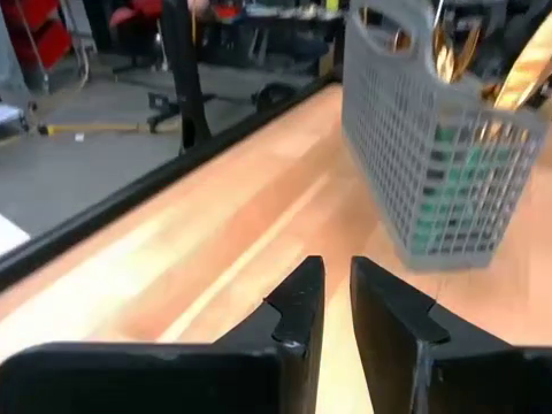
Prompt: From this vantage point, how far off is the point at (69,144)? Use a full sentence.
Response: Seen from the camera, the point at (69,144) lies at a depth of 264.2 centimetres.

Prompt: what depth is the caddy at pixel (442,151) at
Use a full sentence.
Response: The picture puts the caddy at pixel (442,151) at a depth of 26.3 centimetres.

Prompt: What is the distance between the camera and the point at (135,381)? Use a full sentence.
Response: The distance between the lens and the point at (135,381) is 3.6 centimetres.

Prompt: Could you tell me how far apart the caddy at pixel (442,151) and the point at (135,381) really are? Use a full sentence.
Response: The segment joining the caddy at pixel (442,151) and the point at (135,381) has a length of 27.0 centimetres.

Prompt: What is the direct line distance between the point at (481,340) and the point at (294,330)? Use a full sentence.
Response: The point at (294,330) lies at a distance from the point at (481,340) of about 3.0 centimetres.

